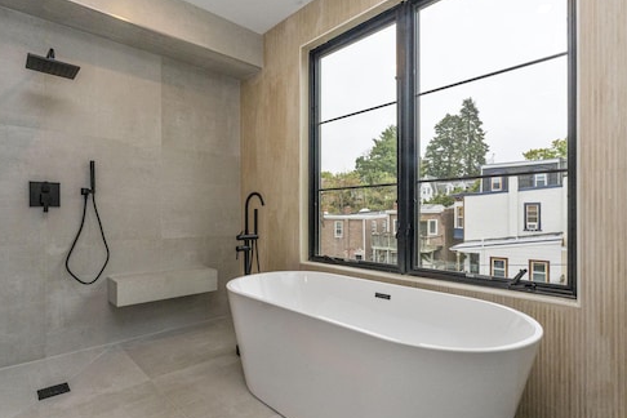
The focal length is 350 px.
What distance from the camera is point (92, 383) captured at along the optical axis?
2.16 m

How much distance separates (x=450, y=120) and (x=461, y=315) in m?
1.19

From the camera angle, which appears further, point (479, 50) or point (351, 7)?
point (351, 7)

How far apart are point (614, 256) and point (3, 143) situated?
3.61 m

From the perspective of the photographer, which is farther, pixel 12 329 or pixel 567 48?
pixel 12 329

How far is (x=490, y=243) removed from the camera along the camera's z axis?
82.1 inches

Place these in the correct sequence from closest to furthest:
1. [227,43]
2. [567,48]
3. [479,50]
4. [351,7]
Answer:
[567,48]
[479,50]
[351,7]
[227,43]

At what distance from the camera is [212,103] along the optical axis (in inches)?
138

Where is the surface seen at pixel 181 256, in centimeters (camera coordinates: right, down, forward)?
(-125, 45, 326)

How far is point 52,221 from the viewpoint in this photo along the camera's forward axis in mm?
2573

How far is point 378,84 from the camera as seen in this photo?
106 inches

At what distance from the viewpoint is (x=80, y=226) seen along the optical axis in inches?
106

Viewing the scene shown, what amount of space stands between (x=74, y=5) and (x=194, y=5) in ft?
2.99

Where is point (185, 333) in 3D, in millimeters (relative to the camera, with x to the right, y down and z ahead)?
(-1155, 1117, 3088)

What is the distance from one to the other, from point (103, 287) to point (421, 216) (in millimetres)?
2541

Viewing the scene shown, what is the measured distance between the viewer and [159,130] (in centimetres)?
314

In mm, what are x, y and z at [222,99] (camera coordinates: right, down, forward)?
(-937, -1113, 3590)

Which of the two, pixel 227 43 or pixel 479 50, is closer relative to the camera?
pixel 479 50

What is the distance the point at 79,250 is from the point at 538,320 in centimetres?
310

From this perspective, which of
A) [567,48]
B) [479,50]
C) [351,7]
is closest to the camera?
[567,48]

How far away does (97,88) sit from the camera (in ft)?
9.18

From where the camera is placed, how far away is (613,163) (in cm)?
161

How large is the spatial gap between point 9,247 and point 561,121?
138 inches
